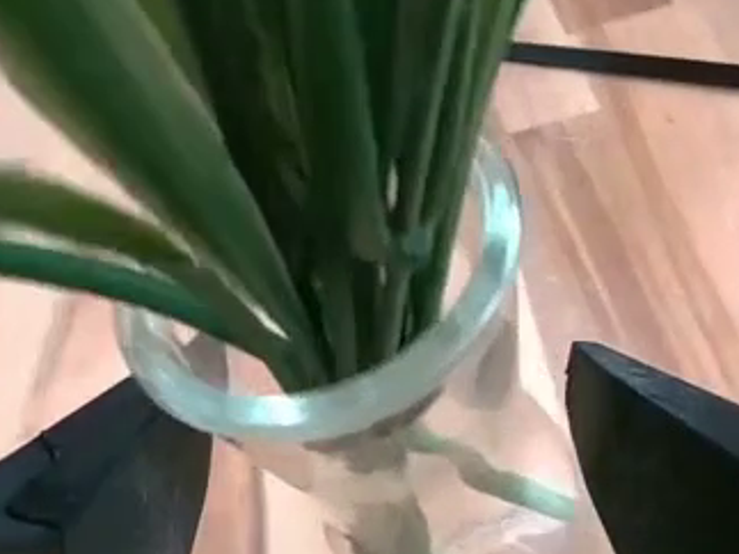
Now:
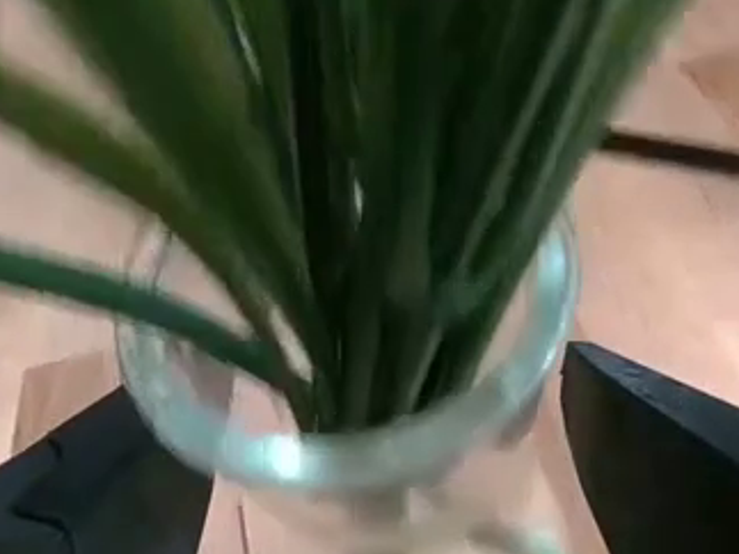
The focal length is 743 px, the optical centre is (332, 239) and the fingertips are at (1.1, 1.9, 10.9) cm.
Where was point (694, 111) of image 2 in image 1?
out of view
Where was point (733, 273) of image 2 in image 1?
out of view
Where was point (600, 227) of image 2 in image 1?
[725, 166]
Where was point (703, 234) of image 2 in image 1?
out of view
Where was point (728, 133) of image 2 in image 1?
out of view
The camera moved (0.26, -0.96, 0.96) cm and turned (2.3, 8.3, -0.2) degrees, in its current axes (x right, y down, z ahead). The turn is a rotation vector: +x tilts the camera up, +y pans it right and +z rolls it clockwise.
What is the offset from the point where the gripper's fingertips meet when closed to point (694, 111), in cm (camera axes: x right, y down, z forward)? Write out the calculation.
In image 1: out of view, so can't triangulate
Depth ~ 27.5 cm
Right of the camera = (x - centre x) * depth / focal length = (694 - 332) * 27.5 / 743 = 13.4 cm
Down from the camera = (y - centre y) * depth / focal length = (111 - 239) * 27.5 / 743 = -4.7 cm
From the fingertips = (right, down, depth) - fingertips = (13.4, -4.7, 27.5) - (1.1, 1.9, 10.9) = (12.3, -6.6, 16.6) cm
Between the fingers? no
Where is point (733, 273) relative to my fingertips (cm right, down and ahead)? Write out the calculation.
In image 1: out of view, so can't triangulate
Depth ~ 22.5 cm
Right of the camera = (x - centre x) * depth / focal length = (733 - 332) * 22.5 / 743 = 12.1 cm
Down from the camera = (y - centre y) * depth / focal length = (273 - 239) * 22.5 / 743 = 1.0 cm
From the fingertips = (right, down, depth) - fingertips = (12.1, 1.0, 22.5) - (1.1, 1.9, 10.9) = (11.0, -0.9, 11.6) cm
Between the fingers? no
